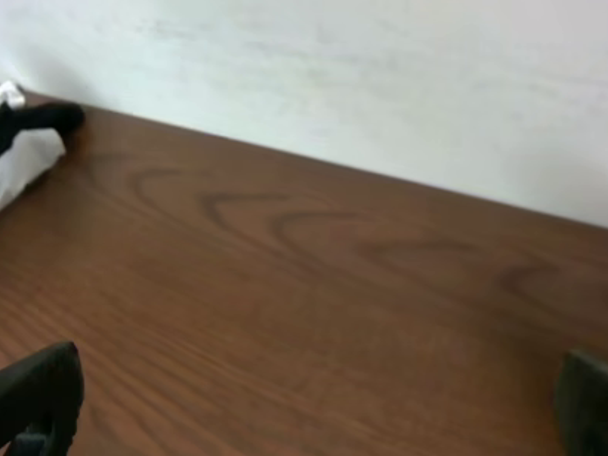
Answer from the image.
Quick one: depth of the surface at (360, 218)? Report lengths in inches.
About 20.0 in

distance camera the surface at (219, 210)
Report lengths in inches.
About 21.5 in

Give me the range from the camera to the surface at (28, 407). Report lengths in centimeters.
About 8.3 cm

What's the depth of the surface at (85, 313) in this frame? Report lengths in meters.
About 0.483 m

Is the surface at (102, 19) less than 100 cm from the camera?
Yes

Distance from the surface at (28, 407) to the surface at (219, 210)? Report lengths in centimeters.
About 46.8 cm

